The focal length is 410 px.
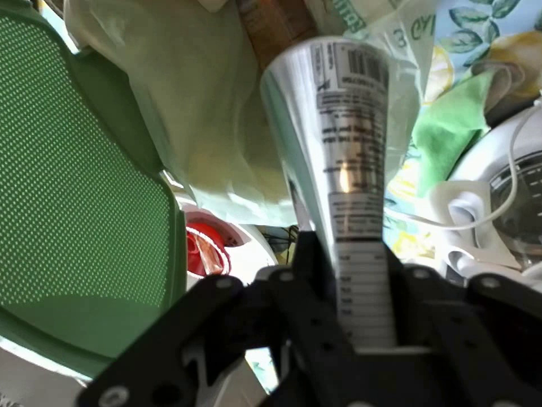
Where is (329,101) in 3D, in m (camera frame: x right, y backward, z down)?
(0.021, -0.149, -0.037)

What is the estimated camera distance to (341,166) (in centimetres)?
14.1

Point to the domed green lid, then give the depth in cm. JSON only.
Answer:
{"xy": [29, 170], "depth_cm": 25.5}

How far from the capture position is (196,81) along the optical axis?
13.76 inches

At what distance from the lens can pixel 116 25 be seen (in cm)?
28.8

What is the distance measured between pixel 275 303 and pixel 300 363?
2.8 centimetres

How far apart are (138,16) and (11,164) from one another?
0.136m

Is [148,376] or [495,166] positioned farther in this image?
[495,166]

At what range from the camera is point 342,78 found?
151 millimetres

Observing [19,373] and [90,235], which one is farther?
[19,373]

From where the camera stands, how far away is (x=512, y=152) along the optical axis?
1.359ft

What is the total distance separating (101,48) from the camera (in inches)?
11.84

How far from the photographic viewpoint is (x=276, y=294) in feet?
0.384

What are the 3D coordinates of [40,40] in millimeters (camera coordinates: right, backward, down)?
(-161, -287, -113)

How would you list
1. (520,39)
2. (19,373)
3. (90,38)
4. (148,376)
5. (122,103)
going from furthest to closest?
(19,373), (520,39), (122,103), (90,38), (148,376)

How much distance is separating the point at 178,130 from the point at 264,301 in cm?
24.5

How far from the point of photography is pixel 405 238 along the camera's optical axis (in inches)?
25.08

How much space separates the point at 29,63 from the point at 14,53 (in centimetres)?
1.1
